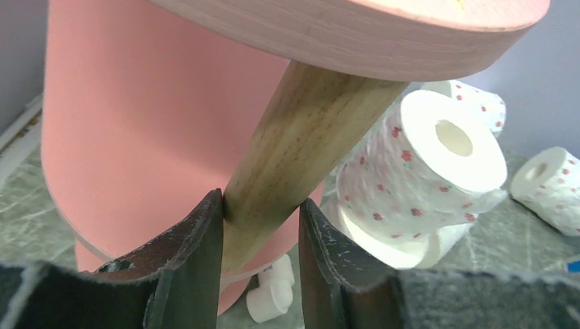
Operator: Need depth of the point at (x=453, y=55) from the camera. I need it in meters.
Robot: 0.065 meters
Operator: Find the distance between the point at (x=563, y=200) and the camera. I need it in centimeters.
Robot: 59.1 centimeters
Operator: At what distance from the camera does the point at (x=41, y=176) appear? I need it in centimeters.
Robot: 36.6 centimeters
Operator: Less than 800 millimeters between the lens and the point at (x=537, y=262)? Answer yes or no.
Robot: yes
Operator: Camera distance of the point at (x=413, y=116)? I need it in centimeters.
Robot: 29.9 centimeters
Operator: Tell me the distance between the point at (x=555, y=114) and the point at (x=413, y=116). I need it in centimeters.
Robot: 53.0 centimeters
